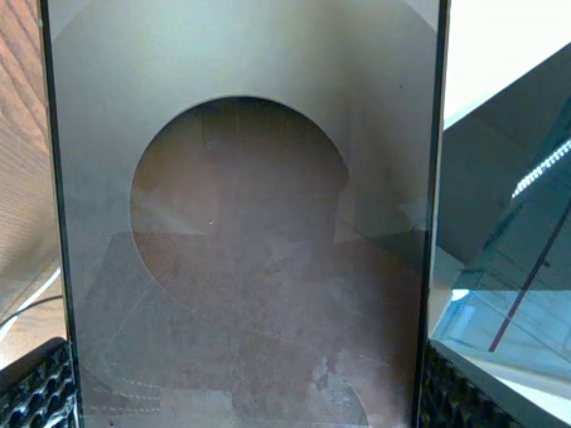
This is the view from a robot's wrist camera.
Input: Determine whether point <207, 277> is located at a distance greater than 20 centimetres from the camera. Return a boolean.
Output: False
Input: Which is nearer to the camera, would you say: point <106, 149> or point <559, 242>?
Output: point <106, 149>
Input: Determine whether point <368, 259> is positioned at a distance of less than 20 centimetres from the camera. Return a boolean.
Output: True
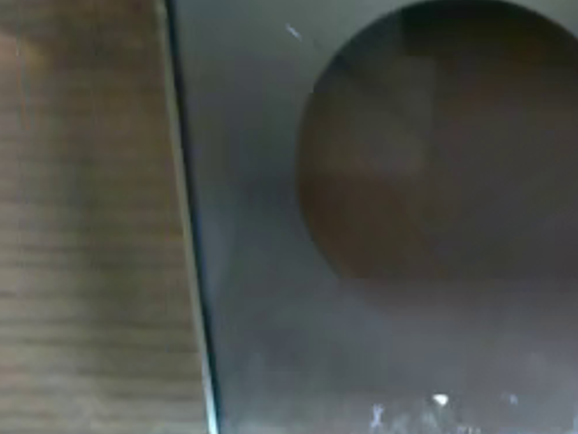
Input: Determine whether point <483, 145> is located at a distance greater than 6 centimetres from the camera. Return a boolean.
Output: True
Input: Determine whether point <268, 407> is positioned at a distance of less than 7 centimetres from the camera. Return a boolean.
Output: False
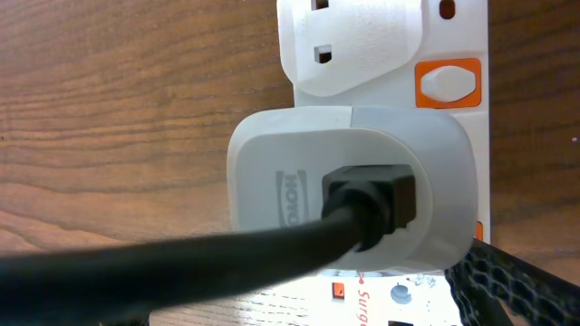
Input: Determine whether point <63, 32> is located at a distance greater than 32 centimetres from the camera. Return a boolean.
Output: False
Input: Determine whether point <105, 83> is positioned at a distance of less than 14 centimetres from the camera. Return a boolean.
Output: False
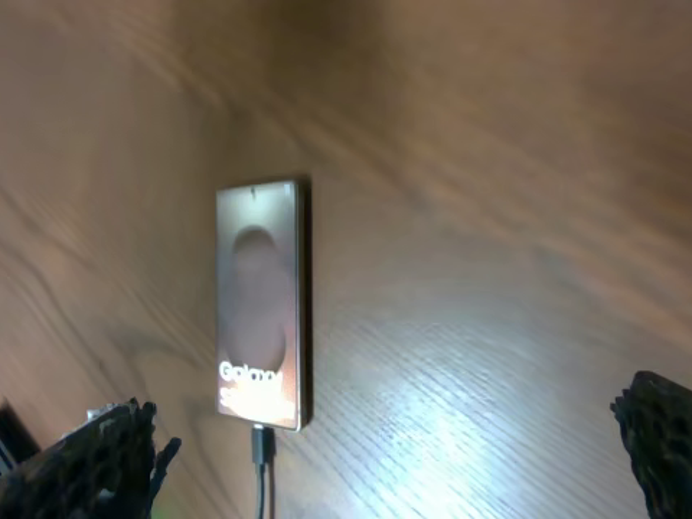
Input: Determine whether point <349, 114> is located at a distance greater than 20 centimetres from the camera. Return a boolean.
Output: True
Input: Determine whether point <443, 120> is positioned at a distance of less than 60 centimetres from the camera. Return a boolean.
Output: True
